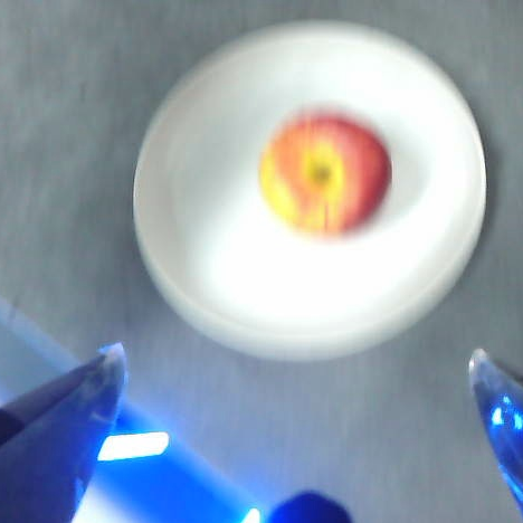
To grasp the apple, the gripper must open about 62 mm.
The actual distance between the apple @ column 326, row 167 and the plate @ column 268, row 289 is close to 90 mm.
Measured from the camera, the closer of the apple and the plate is the apple.
